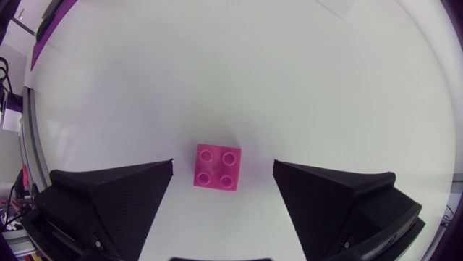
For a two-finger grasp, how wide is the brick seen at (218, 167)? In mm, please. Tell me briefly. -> The brick seen at (218, 167) has a width of 32 millimetres.
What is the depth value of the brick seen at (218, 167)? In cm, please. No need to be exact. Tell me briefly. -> Relative to the camera, the brick seen at (218, 167) sits at a depth of 11 centimetres.
